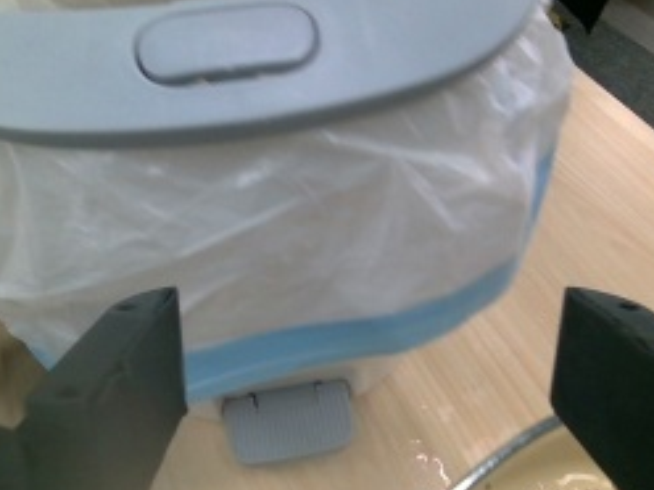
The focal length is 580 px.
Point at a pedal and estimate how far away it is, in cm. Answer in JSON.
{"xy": [288, 417], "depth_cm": 31.0}
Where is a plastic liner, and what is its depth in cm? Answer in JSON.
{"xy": [222, 238], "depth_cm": 14.6}
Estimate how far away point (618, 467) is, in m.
0.09
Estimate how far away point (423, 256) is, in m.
0.16
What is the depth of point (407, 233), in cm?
15.6
